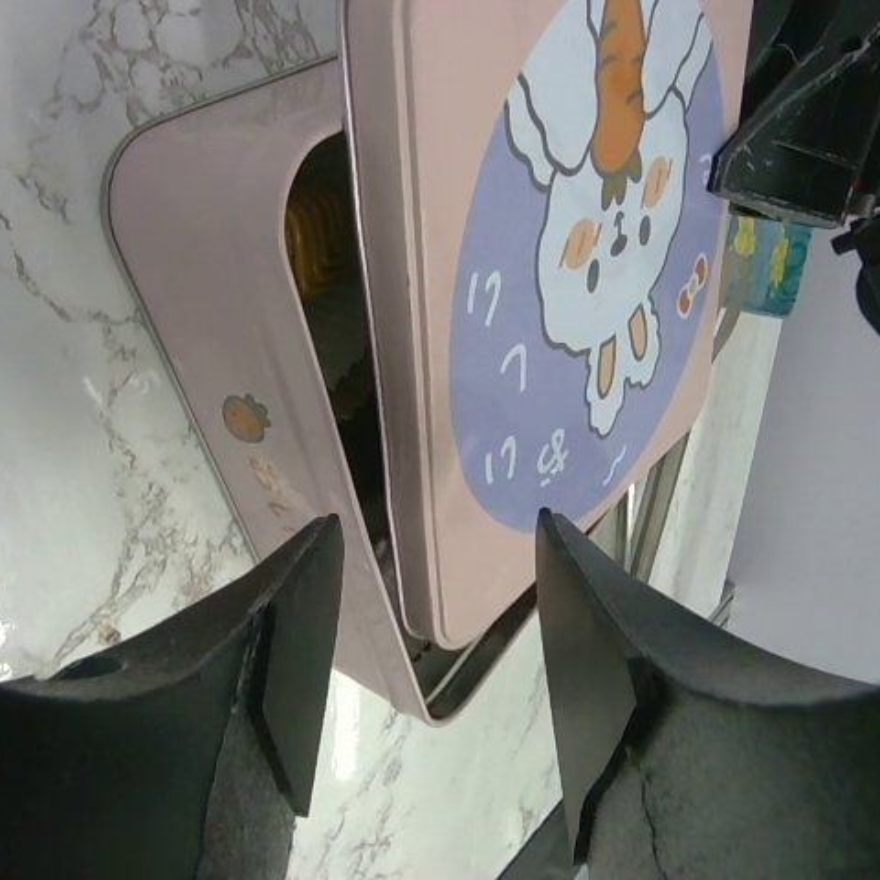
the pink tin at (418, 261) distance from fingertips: 55 millimeters
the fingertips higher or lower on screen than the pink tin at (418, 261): lower
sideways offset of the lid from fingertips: right by 23 millimeters
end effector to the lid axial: 75 millimeters
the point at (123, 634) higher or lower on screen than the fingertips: lower
